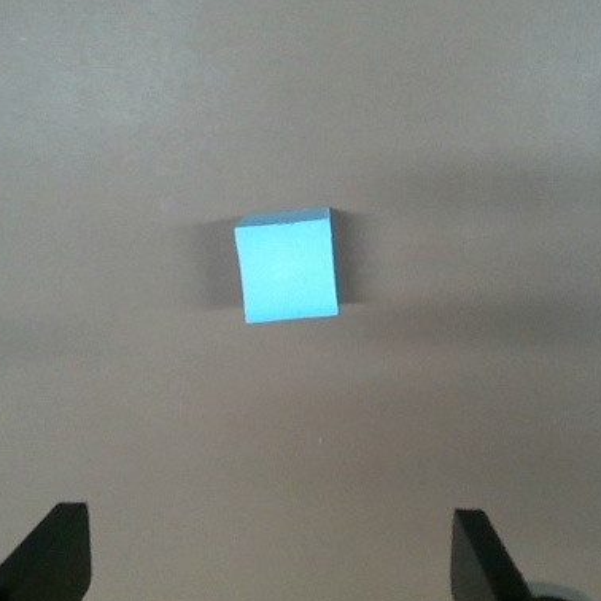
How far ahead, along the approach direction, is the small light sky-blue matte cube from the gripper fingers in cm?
It's 21.5 centimeters.

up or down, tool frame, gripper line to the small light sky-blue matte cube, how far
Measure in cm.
Approximately 8.1 centimeters up.

